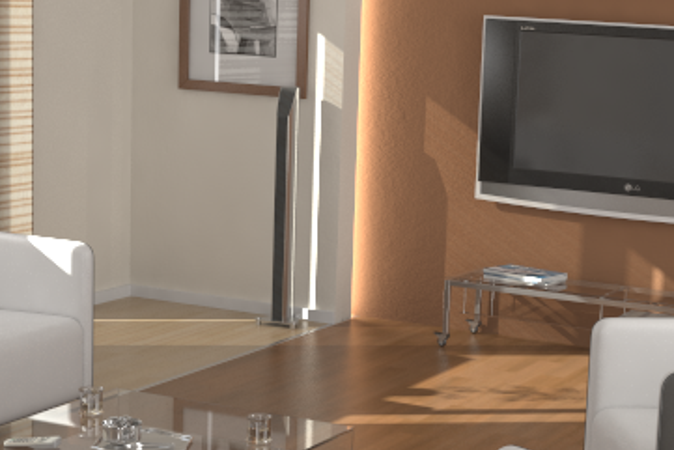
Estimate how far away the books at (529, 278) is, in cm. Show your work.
Endpoints: (482, 274), (567, 280)
Physical span ≈ 40.3 cm
Span in the image = √((567 - 482)² + (280 - 274)²) = 85 px
Focal length ≈ 1660 px
Depth = focal length × physical span / span in the image = 1660 × 40.3 / 85 = 787.0 cm
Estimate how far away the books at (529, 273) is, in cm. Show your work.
Endpoints: (483, 269), (567, 281)
Physical span ≈ 40.1 cm
Span in the image = √((567 - 483)² + (281 - 269)²) = 85 px
Depth = focal length × physical span / span in the image = 1660 × 40.1 / 85 = 783.1 cm
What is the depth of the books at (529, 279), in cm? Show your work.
Endpoints: (483, 276), (566, 281)
Physical span ≈ 39.5 cm
Span in the image = √((566 - 483)² + (281 - 276)²) = 83 px
Depth = focal length × physical span / span in the image = 1660 × 39.5 / 83 = 790.0 cm
